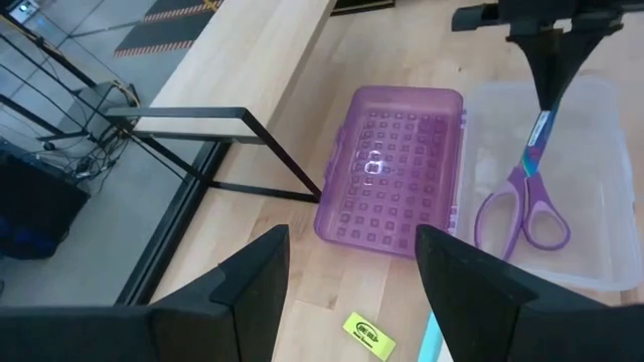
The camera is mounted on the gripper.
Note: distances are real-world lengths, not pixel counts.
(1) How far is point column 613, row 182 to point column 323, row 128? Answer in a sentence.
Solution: They're about 33.0 cm apart.
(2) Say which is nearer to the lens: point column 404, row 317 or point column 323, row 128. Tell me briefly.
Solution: Point column 404, row 317, by the look of it.
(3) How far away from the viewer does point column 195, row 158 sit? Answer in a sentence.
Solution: The depth is 50.7 cm.
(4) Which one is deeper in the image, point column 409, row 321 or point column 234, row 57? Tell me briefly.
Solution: Point column 234, row 57, I'd say.
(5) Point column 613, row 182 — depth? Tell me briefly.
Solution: Estimated at 29.7 cm.
